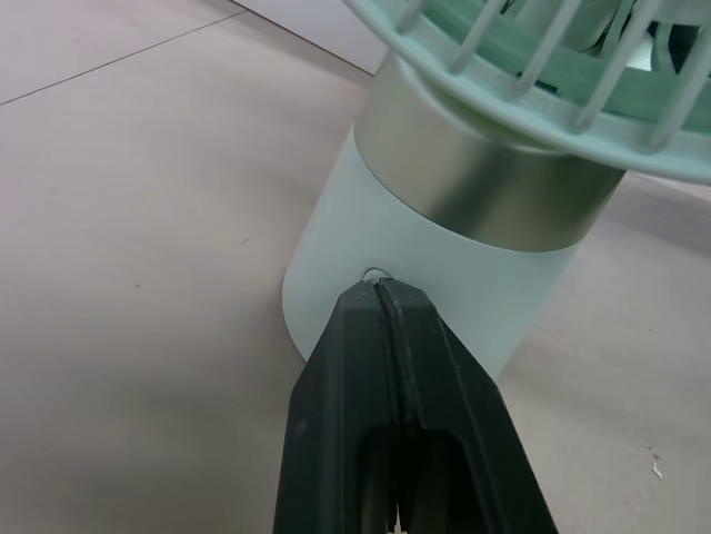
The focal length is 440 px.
Input: How much distance lies between the surface at (246,211) and the surface at (277,295), point to point?
Output: around 1.8 in
Input: How much distance lies between the surface at (534,280) and the surface at (256,335), point to point?
Output: around 3.3 in
Input: How much distance lies between the surface at (451,259) and the surface at (102,67), point to point?
Output: around 9.2 in
Input: Tell me how much more distant the surface at (246,211) is than the surface at (451,259).
Output: around 3.0 in
Input: Is the surface at (621,506) nearer the camera than the surface at (102,67), or is it the reverse?
Output: the surface at (621,506)
